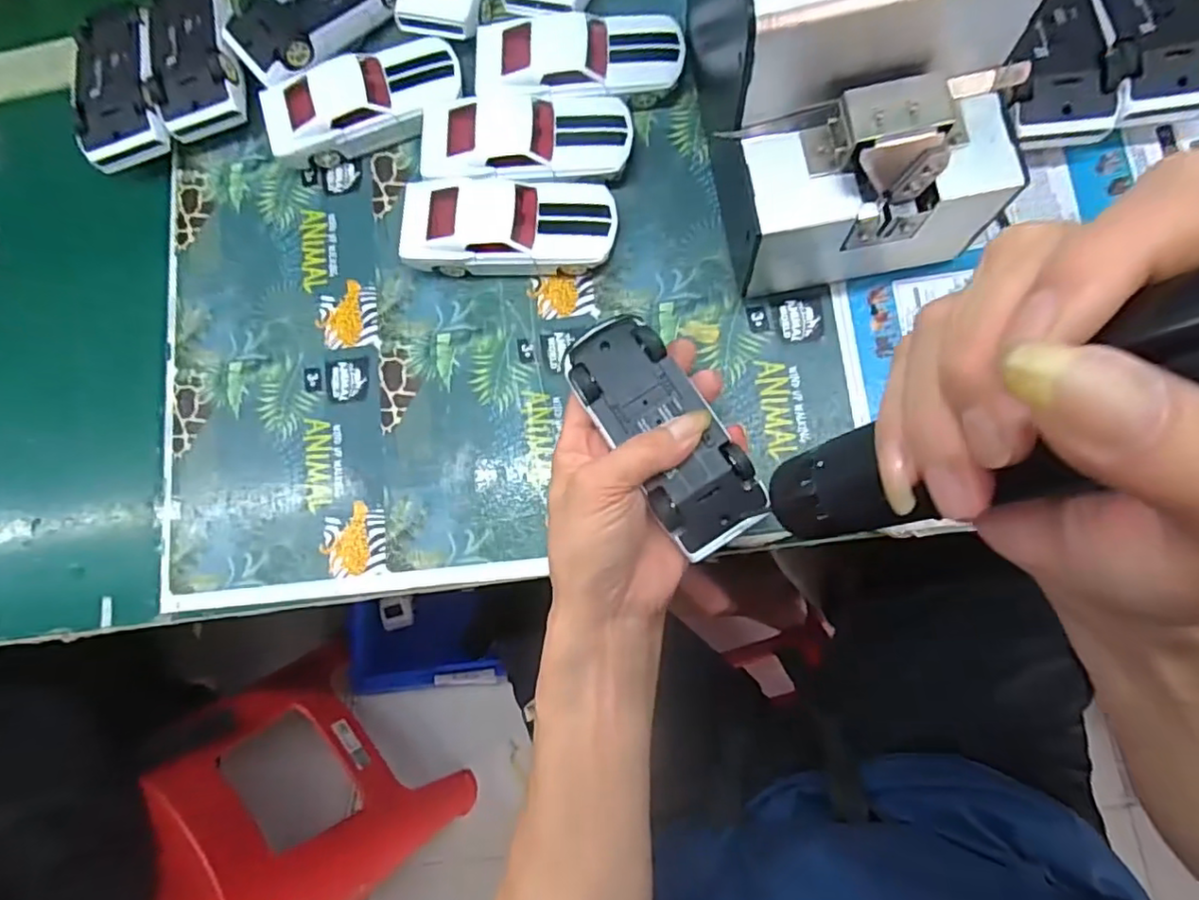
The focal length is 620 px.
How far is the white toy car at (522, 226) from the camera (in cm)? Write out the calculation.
Opposite edges: (400, 226), (617, 226)
Physical span ≈ 13.2 cm
Span in pixels = 617 − 400 = 217 px
Distance = focal length × physical span ÷ span in pixels = 620 × 13.2 ÷ 217 = 37.7 cm
